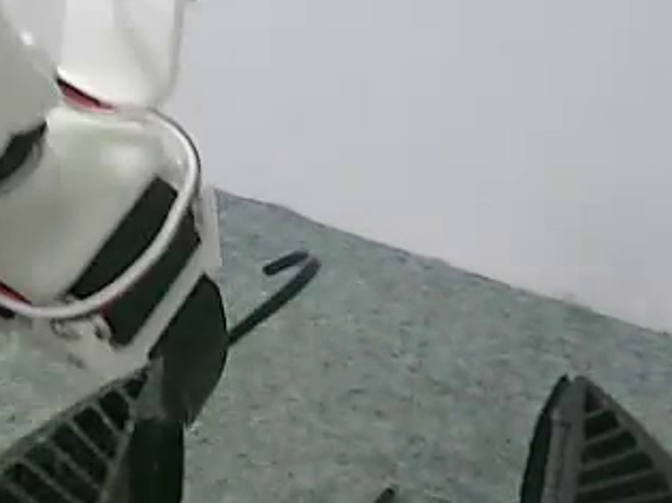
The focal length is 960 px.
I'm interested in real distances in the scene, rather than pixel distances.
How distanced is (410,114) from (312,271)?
0.11 meters

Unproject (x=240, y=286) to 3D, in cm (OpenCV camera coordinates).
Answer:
(-5.2, 1.9, 52.0)

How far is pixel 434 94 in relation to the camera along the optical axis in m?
0.53

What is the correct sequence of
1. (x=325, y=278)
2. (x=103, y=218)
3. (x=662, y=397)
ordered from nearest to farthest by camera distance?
1. (x=103, y=218)
2. (x=662, y=397)
3. (x=325, y=278)

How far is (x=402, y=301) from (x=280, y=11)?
183 mm

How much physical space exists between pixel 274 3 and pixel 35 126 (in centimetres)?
38.5

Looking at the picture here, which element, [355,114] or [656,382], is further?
[355,114]

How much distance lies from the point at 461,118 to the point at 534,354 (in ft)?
0.43

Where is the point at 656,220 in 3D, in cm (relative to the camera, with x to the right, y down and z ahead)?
(16.0, -1.6, 49.9)

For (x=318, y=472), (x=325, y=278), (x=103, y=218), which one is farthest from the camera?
(x=325, y=278)

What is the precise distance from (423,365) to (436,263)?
10.4 cm

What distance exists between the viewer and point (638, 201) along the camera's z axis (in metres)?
0.50

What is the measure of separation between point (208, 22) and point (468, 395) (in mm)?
282

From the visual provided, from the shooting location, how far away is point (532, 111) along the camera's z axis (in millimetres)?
507

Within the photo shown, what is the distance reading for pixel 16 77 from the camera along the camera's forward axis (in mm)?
183

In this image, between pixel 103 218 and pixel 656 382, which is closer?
pixel 103 218

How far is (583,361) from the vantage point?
486mm

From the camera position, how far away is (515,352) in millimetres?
489

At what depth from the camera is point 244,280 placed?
525 mm

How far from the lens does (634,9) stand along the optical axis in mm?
463

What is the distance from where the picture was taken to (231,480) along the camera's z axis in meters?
0.39

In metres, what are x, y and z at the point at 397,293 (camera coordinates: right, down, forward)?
(0.033, 0.022, 0.528)

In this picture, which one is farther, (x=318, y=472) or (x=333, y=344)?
(x=333, y=344)
